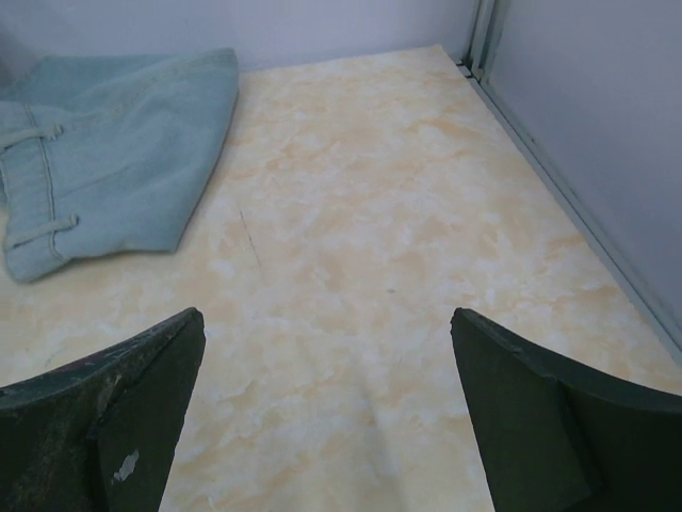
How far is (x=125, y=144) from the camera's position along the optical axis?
15.26 inches

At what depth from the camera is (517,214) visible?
360mm

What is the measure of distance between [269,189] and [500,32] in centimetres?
35.9

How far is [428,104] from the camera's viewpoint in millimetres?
459

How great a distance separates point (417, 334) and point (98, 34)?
467mm

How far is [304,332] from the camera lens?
0.981ft

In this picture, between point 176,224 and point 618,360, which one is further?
point 176,224

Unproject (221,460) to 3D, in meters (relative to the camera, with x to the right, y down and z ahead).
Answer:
(-0.072, 0.121, 0.249)

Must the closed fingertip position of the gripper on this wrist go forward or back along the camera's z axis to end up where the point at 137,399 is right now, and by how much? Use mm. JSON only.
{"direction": "back", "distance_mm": 51}

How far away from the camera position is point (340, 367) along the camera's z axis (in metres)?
0.28

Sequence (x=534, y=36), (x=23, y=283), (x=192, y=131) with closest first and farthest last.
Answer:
(x=23, y=283), (x=192, y=131), (x=534, y=36)

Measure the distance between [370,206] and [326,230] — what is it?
47 mm

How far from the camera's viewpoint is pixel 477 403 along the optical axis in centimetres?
12.5

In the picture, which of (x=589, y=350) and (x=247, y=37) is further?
(x=247, y=37)

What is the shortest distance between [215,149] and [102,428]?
347 millimetres

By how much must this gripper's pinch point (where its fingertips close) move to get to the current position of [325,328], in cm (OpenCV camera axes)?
(-0.7, 2.9, 15.1)

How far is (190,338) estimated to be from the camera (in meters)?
0.13

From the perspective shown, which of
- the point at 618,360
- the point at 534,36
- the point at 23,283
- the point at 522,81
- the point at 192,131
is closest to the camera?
the point at 618,360

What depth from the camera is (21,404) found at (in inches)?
2.62

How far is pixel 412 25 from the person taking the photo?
51.5cm

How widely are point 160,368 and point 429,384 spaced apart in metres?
0.20

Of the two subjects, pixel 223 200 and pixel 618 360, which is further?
pixel 223 200

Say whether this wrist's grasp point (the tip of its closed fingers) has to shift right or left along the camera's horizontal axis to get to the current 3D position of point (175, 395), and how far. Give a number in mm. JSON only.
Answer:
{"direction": "left", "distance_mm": 44}

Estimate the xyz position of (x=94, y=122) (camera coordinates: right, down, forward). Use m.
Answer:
(-0.242, -0.135, 0.405)

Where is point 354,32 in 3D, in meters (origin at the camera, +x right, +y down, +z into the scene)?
(0.016, -0.277, 0.507)

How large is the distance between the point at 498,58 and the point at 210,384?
1.667 ft

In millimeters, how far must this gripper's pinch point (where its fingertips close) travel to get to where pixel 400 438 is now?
144
